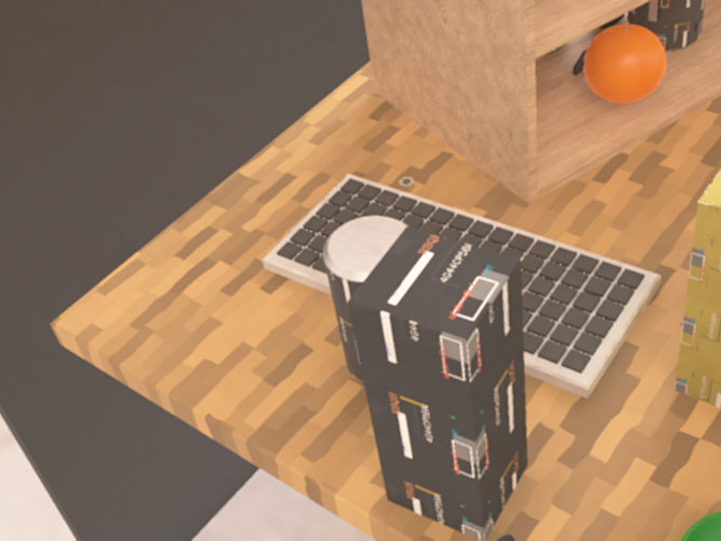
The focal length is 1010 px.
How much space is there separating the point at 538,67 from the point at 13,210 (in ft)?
1.85

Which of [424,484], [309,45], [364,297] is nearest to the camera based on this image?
[364,297]

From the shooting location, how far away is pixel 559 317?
76.7 centimetres

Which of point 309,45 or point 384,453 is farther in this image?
point 309,45

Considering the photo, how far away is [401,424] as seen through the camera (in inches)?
24.04

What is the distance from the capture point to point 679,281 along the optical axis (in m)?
0.80

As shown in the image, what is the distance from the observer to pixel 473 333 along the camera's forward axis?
0.53 meters

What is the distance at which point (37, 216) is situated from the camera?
1079 mm

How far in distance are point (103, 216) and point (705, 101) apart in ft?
2.16

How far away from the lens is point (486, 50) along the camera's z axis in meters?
0.83

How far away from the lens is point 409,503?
67.3 centimetres

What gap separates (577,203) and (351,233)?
0.27 metres

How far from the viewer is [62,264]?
3.713 feet

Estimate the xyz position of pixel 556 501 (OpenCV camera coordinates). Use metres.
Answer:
(0.130, 0.153, 0.670)

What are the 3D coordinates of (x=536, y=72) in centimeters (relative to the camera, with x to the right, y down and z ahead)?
(17.8, -20.0, 102.0)

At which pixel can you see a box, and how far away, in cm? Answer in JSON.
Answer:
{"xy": [444, 377], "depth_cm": 55.3}

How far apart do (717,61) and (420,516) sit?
0.57 m

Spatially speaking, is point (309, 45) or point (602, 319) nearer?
point (602, 319)
